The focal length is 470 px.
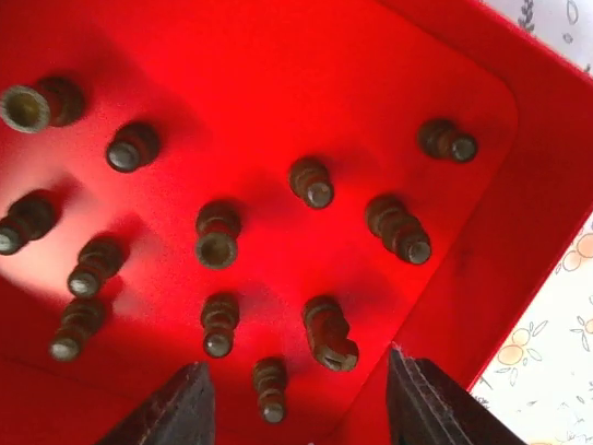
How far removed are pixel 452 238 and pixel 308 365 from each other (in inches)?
3.23

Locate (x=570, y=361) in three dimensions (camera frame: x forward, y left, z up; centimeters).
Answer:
(22.5, -13.3, -6.7)

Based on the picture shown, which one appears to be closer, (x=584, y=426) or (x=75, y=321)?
(x=75, y=321)

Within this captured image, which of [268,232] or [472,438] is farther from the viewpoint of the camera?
[268,232]

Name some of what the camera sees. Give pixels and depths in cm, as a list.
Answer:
- red tray [535,96]: 16.0 cm

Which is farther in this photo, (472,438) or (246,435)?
(246,435)

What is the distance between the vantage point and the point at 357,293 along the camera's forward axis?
0.20 m

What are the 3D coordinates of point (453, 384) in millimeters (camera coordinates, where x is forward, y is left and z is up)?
(79, -27, -27)

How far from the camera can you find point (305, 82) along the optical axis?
0.17 metres

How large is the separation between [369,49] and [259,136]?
0.05m

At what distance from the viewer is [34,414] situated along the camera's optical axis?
17.0 centimetres

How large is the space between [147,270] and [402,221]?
0.321 ft

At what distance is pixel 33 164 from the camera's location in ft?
0.54

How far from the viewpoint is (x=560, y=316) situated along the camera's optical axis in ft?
0.71

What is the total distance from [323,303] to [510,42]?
0.374ft

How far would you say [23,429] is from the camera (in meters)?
0.16

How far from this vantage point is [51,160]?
0.16 m

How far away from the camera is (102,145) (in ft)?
0.54
